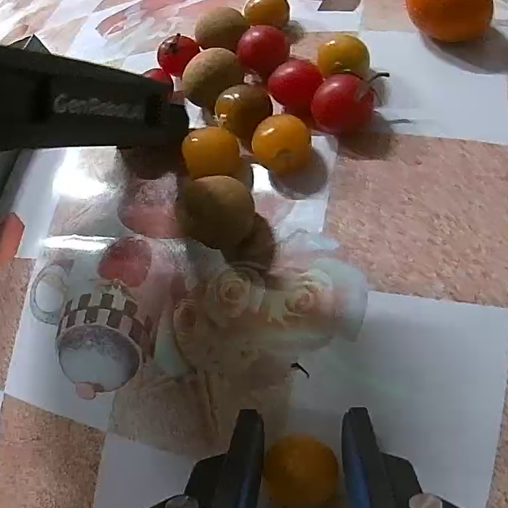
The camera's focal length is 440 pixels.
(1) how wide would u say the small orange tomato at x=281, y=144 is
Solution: Best guess: 2.1 centimetres.
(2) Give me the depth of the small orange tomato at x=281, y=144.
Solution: Roughly 14.1 centimetres.
